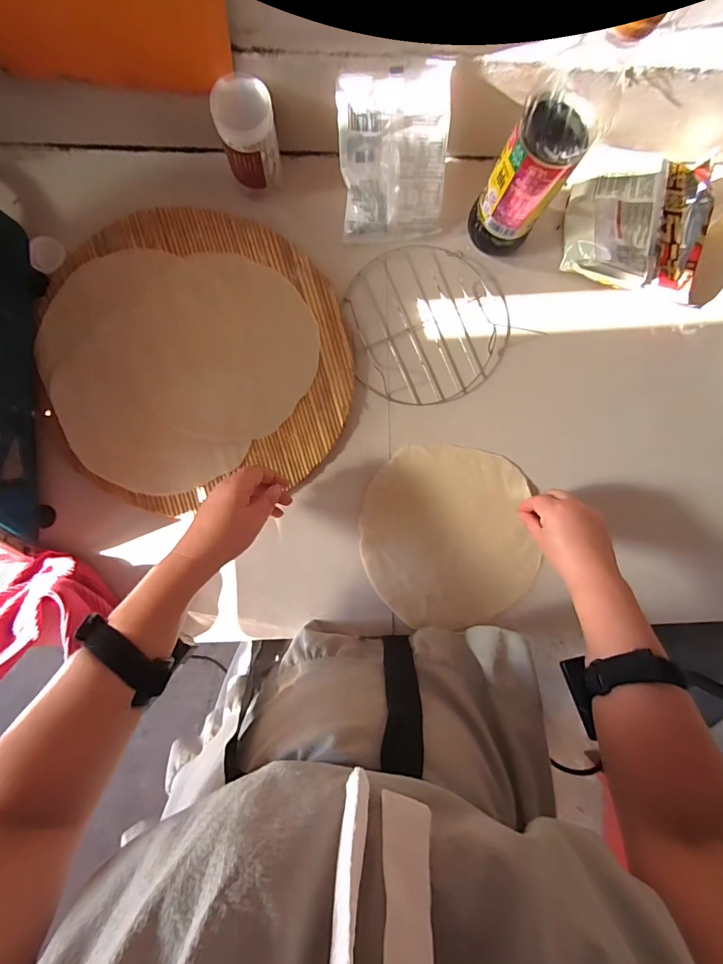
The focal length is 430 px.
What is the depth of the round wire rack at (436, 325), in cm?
51.7
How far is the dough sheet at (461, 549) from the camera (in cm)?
51.8
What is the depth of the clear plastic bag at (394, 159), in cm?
46.3
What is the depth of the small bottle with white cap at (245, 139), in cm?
45.4
